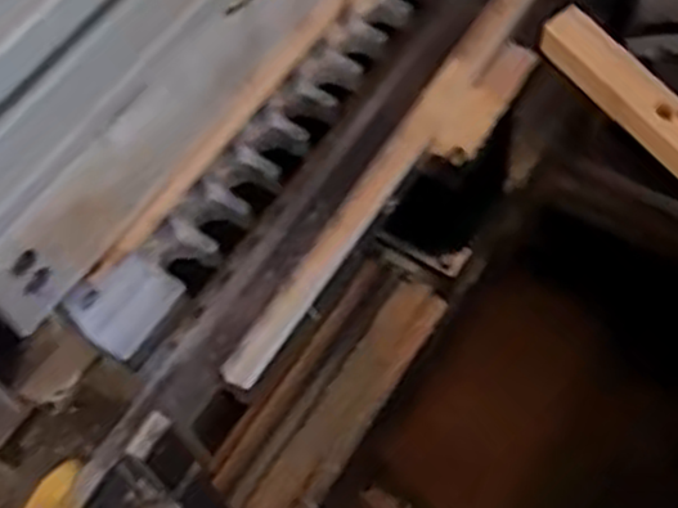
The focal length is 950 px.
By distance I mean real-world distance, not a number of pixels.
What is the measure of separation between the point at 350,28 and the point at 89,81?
11.69 inches

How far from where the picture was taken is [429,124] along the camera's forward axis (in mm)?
804

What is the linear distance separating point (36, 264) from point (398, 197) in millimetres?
394

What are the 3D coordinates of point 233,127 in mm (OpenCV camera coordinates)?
(-58, -69, 527)

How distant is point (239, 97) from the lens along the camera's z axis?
0.523m

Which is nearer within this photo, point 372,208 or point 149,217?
point 149,217

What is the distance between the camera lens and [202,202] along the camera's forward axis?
1.974ft

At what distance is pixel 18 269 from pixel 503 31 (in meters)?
0.553

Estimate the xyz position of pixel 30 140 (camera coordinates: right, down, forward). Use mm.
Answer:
(-123, -45, 389)

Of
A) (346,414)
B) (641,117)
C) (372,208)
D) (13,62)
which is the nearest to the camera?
(13,62)

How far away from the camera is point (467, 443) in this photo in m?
1.954

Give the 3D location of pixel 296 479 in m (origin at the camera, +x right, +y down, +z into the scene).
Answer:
(-0.042, 0.227, 0.986)

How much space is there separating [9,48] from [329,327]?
72.0 cm

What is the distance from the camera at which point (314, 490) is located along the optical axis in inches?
39.07

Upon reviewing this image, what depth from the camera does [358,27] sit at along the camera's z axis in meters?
0.668

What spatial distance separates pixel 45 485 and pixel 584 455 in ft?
4.877

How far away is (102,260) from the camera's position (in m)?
0.485

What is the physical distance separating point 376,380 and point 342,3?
1.804 feet

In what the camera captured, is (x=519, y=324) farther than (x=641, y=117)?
Yes

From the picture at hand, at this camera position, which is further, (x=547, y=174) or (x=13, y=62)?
(x=547, y=174)

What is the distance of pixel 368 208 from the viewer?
760 mm

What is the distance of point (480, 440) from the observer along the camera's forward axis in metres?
1.949

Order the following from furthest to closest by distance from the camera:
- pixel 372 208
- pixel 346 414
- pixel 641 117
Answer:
pixel 346 414, pixel 372 208, pixel 641 117
